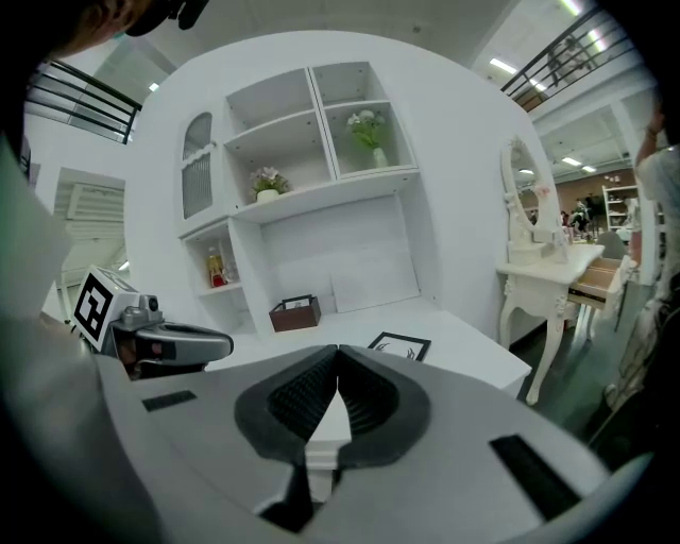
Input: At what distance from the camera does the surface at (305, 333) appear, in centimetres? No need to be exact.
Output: Roughly 61 centimetres.
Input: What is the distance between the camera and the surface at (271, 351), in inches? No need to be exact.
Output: It's about 20 inches away.
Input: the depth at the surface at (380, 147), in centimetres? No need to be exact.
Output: Close to 54 centimetres.
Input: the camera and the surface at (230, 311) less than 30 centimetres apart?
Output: no
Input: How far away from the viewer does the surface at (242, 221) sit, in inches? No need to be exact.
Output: Somewhere near 23 inches.
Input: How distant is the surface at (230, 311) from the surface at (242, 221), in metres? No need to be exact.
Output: Close to 0.48 metres.
